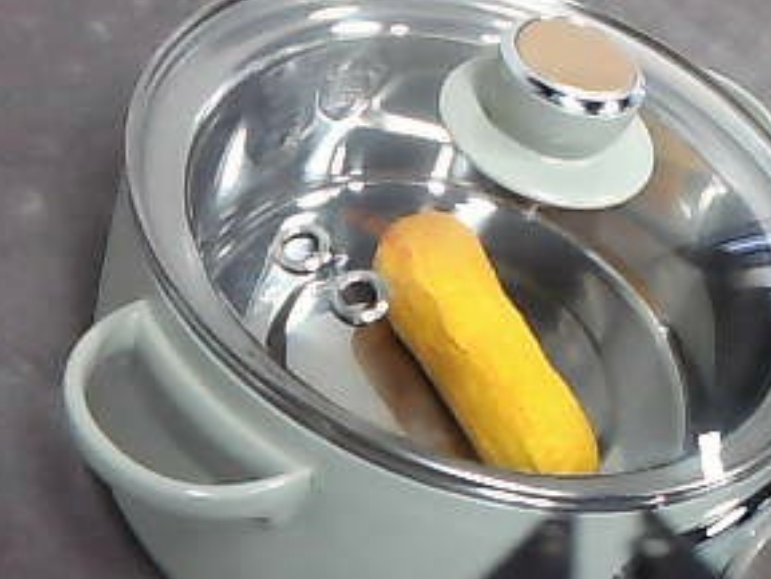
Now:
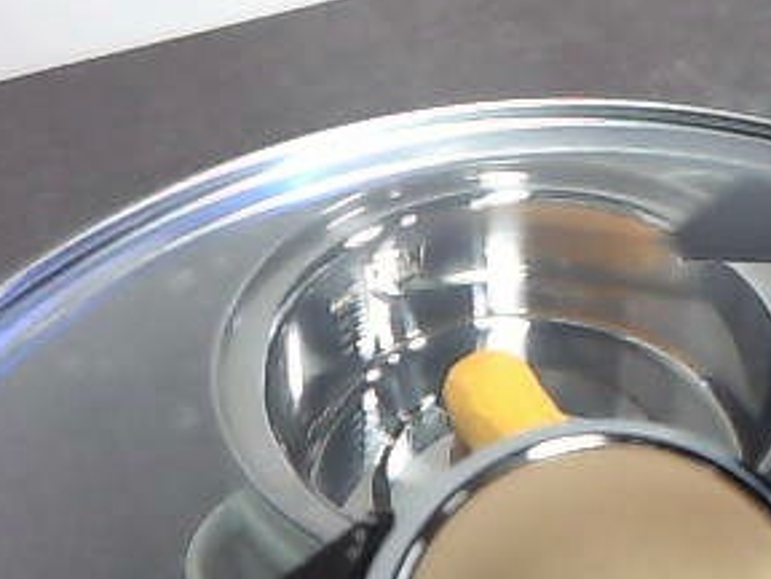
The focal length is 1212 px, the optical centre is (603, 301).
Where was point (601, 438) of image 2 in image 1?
moved
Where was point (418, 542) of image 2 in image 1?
moved
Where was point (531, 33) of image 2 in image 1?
out of view
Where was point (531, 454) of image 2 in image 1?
moved
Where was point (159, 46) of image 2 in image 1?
out of view
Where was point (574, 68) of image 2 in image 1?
out of view
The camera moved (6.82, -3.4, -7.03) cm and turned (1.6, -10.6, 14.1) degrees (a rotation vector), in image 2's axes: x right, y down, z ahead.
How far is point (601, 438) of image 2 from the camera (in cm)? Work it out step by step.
In image 1: it moved, so can't triangulate
Estimated depth ≈ 11.0 cm
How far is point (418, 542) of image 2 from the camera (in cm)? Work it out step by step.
In image 1: it moved, so can't triangulate
Estimated depth ≈ 10.4 cm
